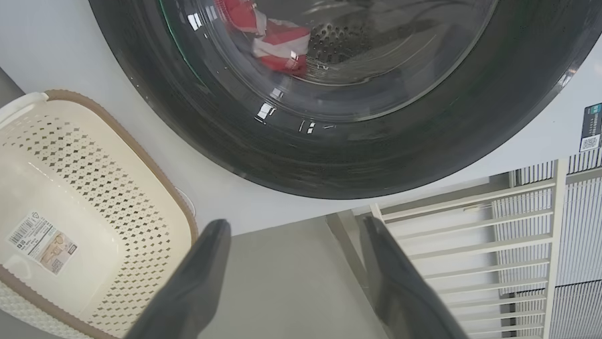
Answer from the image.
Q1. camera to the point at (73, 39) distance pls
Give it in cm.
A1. The estimated depth of the point at (73, 39) from the camera is 39.8 centimetres.

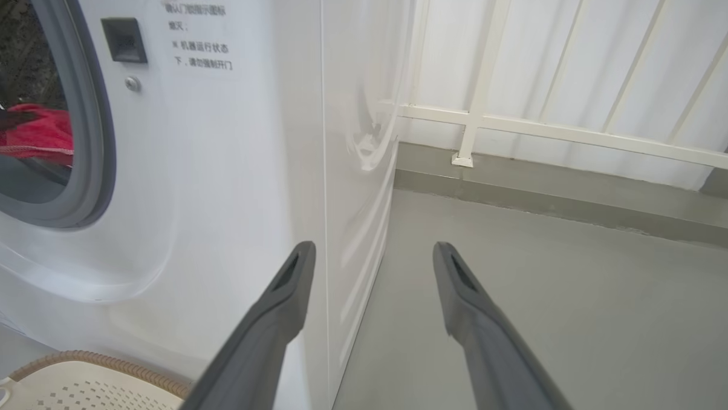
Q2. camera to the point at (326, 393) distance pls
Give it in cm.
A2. The estimated depth of the point at (326, 393) from the camera is 35.9 centimetres.

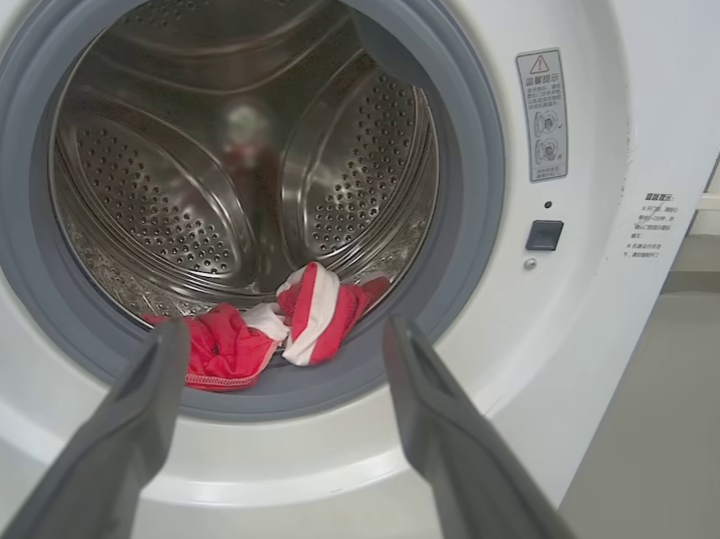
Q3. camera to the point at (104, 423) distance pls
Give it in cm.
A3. The estimated depth of the point at (104, 423) from the camera is 7.2 centimetres.

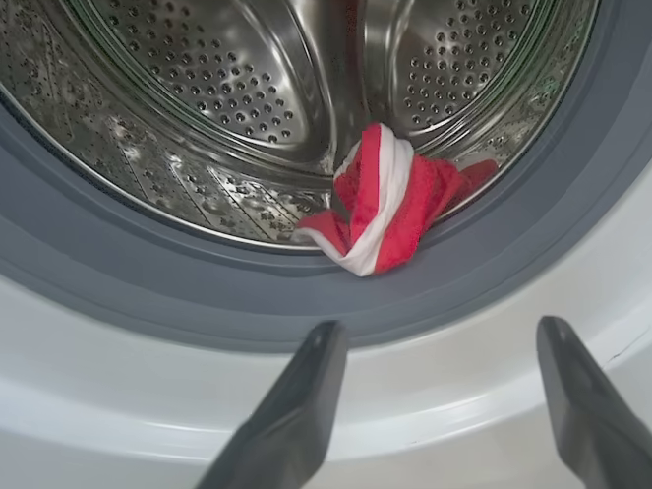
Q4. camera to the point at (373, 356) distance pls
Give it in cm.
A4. The estimated depth of the point at (373, 356) from the camera is 27.3 centimetres.

